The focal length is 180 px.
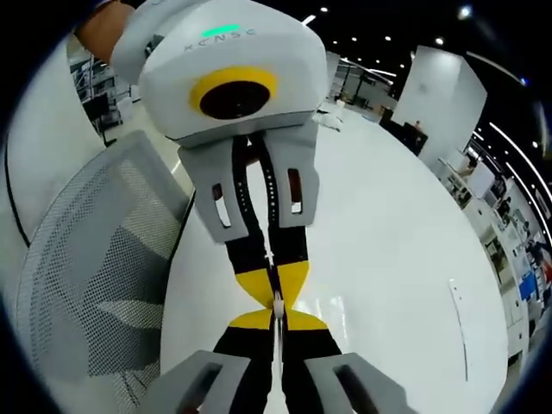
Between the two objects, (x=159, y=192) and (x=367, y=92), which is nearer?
(x=159, y=192)

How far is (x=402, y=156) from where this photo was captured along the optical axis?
0.783 metres

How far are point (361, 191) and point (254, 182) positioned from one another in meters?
0.271

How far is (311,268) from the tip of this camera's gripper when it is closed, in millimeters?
139

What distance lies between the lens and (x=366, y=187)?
0.446m

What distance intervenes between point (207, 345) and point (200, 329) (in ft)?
0.069

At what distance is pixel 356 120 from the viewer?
1.071 meters

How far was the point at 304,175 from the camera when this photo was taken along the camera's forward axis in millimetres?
104

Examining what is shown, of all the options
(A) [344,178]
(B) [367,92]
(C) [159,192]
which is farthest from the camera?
(B) [367,92]

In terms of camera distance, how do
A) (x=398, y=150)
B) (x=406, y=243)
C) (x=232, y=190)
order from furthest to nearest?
(x=398, y=150)
(x=406, y=243)
(x=232, y=190)

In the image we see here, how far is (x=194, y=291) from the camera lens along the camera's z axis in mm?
204

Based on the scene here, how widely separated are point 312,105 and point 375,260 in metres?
0.302

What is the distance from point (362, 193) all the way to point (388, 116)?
309.9cm

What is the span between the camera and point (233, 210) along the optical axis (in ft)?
0.360

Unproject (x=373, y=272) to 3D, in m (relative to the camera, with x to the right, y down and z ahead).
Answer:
(0.165, 0.089, 0.272)

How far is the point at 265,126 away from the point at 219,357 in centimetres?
10.9

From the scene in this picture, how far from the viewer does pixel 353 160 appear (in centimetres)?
54.2

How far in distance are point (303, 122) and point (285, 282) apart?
102mm

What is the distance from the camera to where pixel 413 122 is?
5.846 ft

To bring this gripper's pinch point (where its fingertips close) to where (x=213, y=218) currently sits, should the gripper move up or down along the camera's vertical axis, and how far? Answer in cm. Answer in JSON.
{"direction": "up", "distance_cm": 5.7}

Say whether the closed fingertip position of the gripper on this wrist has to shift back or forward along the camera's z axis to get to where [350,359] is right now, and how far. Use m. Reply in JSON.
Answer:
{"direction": "back", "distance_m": 0.077}

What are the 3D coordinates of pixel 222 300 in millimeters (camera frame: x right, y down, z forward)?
(-67, 100, 206)

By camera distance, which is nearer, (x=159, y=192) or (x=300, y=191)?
(x=300, y=191)

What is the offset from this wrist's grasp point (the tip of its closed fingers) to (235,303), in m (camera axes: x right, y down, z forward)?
(-0.063, 0.047, 0.079)

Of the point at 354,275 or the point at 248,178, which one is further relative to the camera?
the point at 248,178

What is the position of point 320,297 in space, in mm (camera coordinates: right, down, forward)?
(61, 106, 232)

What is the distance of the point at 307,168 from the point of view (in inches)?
4.05
